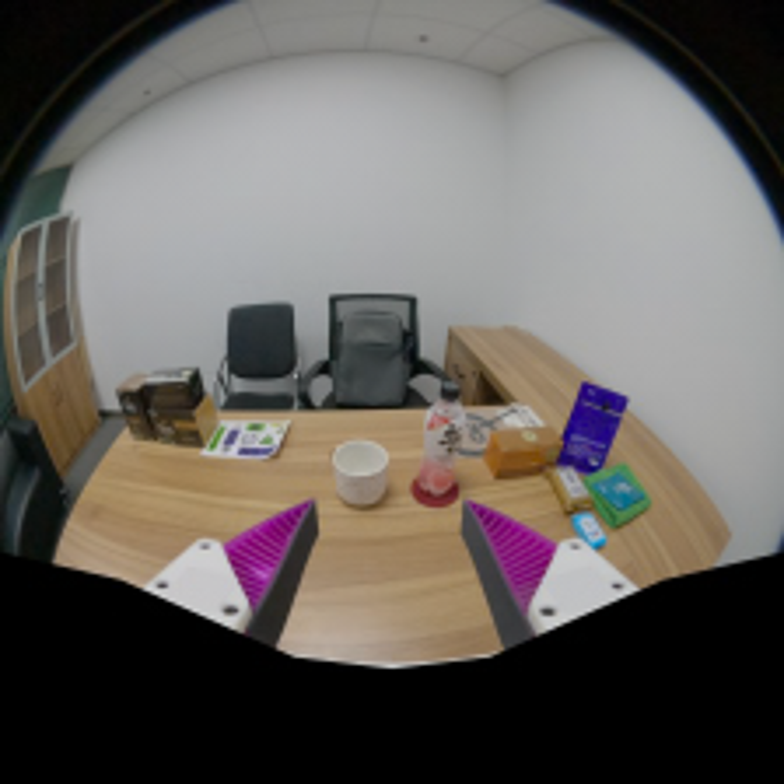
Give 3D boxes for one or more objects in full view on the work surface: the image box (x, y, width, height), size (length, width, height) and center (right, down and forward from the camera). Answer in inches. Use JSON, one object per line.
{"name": "white ceramic cup", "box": [332, 441, 56, 67], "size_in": [3.5, 3.5, 3.4], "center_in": [-2.0, 5.7, 20.1]}

